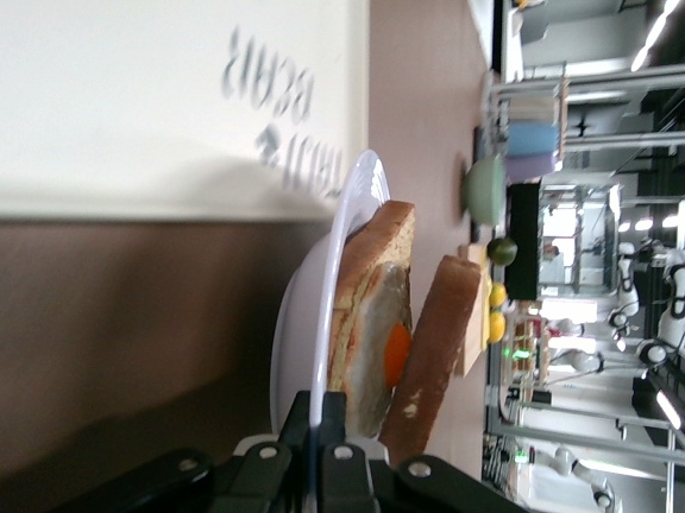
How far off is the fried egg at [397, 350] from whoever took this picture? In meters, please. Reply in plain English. Looks like 0.191 m.
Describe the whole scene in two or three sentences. A black gripper holds the rim of a pale plate or bowl containing bread and a fried egg, above a brown surface beside a white panel with printed lettering. The view is turned sideways, and a green bowl and some fruit sit further along the surface. Behind them is a lab-like room with white robot arms, metal frames and bright ceiling lights.
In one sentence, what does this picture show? A robot gripper is grasping the edge of a pale dish with bread and a fried egg on it, with a robotics workspace in the background.
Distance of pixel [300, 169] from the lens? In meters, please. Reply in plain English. It's about 0.263 m away.
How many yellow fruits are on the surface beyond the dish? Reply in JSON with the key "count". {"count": 2}
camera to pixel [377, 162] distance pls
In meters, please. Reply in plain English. It's roughly 0.210 m from the lens.
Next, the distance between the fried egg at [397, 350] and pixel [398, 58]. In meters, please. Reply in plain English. 0.340 m or so.
